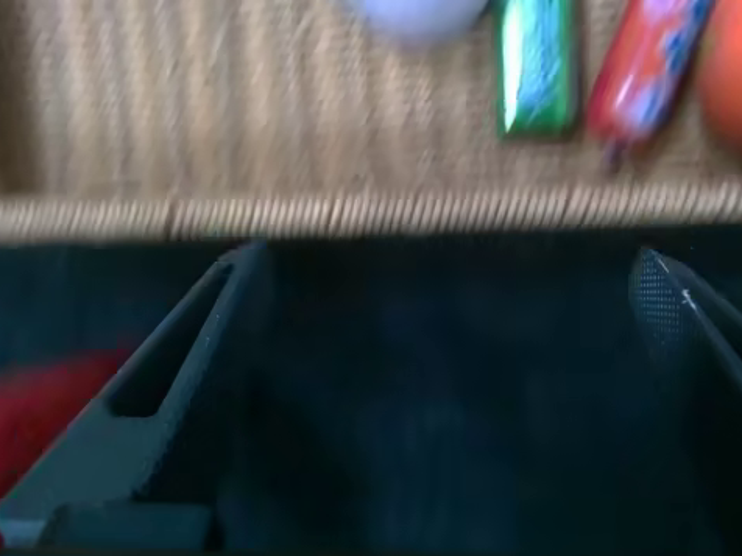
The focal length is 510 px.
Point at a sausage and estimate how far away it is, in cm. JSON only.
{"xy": [646, 61], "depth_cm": 18.0}
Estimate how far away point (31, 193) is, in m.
0.23
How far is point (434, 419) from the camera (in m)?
0.23
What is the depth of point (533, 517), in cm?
23.4
